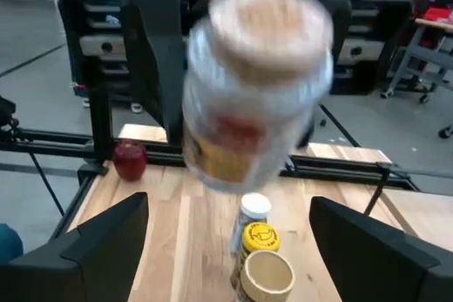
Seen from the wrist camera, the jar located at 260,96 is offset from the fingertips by 0.3 centimeters right.
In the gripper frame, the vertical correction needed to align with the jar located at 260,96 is 4.6 centimeters up.
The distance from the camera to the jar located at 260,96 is 6.8 centimeters.
